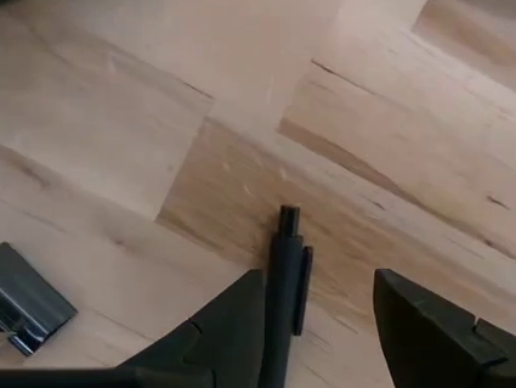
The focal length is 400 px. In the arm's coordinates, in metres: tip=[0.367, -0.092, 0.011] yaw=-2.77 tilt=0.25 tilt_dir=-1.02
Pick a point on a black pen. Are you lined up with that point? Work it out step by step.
Black pen: pixel (285, 270)
Going straight down, the gripper lands at: (323, 267)
Offset right in the picture ≈ -0.012 m
Offset up in the picture ≈ 0.000 m
Picture right, in the arm's axes = (cos(yaw), sin(yaw)) = (cos(-2.77), sin(-2.77)) = (-0.932, -0.363)
Picture up, in the arm's axes = (-sin(yaw), cos(yaw)) = (0.363, -0.932)
Move = offset right × picture right + offset up × picture up = -0.012 × (-0.932, -0.363) + 0.000 × (0.363, -0.932) = (0.011, 0.004) m
Target = tip + move = (0.367, -0.092) + (0.011, 0.004) = (0.378, -0.088) m
Distance to move = √(0.011² + 0.004²) = 0.012 m
Lined up (within 0.02 m)? 0.012 < 0.02, so yes
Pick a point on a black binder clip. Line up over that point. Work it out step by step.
Black binder clip: pixel (6, 302)
Going straight down, the gripper lands at: (323, 267)
Offset right in the picture ≈ -0.094 m
Offset up in the picture ≈ -0.006 m
Picture right, in the arm's axes = (cos(yaw), sin(yaw)) = (cos(-2.77), sin(-2.77)) = (-0.932, -0.363)
Picture up, in the arm's axes = (-sin(yaw), cos(yaw)) = (0.363, -0.932)
Move = offset right × picture right + offset up × picture up = -0.094 × (-0.932, -0.363) + (-0.006) × (0.363, -0.932) = (0.085, 0.040) m
Target = tip + move = (0.367, -0.092) + (0.085, 0.040) = (0.452, -0.052) m
Distance to move = √(0.085² + 0.040²) = 0.094 m
Lined up already (within 0.02 m)? 0.094 ≥ 0.02, so no
